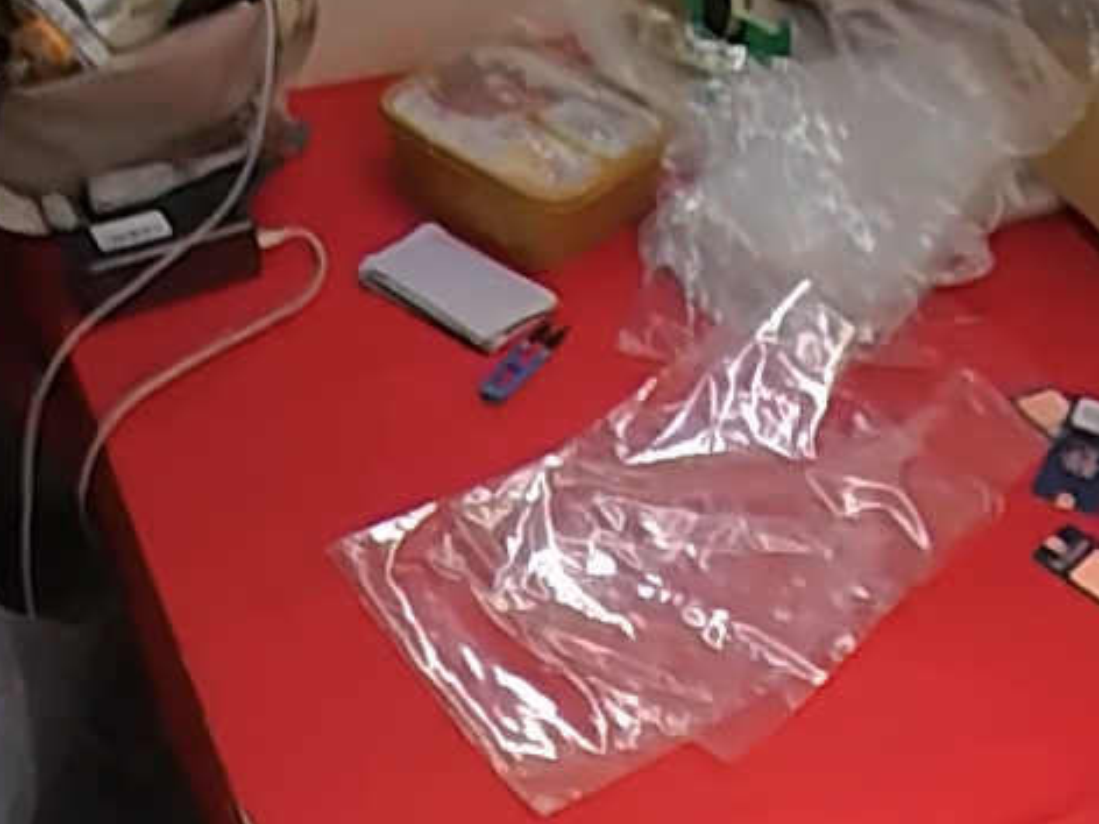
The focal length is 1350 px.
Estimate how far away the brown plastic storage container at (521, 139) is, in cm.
107.7
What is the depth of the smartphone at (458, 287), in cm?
99.3
